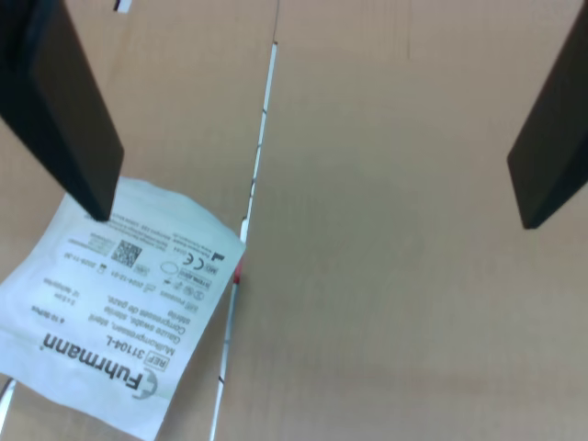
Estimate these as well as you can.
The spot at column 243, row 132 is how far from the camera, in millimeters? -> 272mm
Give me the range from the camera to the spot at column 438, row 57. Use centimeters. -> 31cm
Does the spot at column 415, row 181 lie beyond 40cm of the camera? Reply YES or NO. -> NO
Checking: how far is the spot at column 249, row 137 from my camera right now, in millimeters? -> 272mm
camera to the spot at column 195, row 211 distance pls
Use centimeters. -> 22cm
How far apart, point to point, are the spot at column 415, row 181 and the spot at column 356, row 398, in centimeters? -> 11cm
